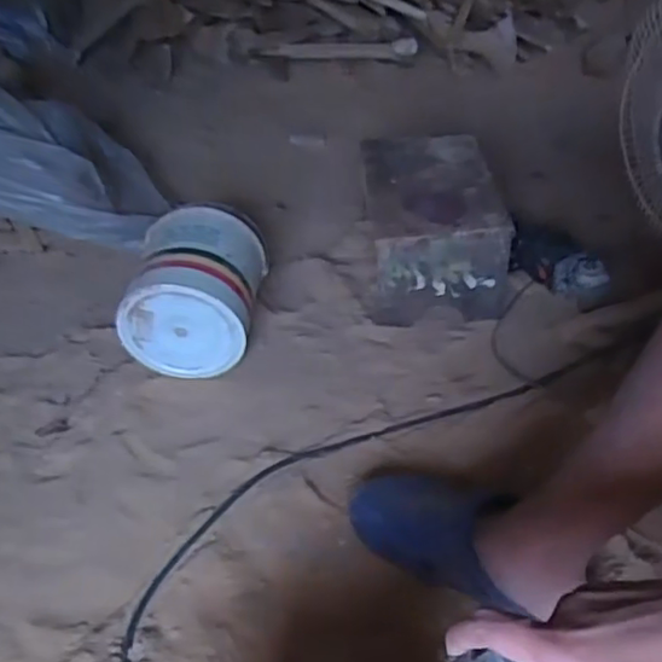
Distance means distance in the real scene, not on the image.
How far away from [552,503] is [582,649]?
32.0 centimetres

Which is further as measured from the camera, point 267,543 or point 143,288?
point 143,288

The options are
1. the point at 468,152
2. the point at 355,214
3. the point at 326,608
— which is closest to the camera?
the point at 326,608

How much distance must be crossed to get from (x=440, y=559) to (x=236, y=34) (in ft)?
4.483

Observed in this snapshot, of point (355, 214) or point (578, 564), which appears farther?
point (355, 214)

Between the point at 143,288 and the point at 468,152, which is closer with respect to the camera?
the point at 143,288

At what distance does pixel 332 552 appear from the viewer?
2.605 ft

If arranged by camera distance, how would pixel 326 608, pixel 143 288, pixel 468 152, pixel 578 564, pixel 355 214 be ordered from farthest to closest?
pixel 355 214
pixel 468 152
pixel 143 288
pixel 326 608
pixel 578 564

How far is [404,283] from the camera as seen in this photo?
3.419 feet

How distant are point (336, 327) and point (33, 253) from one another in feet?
1.833

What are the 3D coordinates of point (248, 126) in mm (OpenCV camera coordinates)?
(-184, -454, 1571)

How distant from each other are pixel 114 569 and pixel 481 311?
63.4 cm

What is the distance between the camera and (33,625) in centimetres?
73.8

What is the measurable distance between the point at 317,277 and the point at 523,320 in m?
0.347

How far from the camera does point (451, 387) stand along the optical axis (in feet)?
3.218

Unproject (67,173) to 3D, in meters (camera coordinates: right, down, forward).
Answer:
(-0.431, -0.257, 1.156)

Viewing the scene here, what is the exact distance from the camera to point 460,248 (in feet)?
3.285

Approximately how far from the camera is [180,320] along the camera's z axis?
0.959 meters

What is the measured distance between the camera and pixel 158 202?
1.289m

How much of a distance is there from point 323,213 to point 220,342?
1.421 feet

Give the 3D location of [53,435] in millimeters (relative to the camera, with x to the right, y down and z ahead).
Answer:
(-365, 138, 934)

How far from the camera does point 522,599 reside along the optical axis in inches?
26.60

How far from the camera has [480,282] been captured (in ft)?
3.459
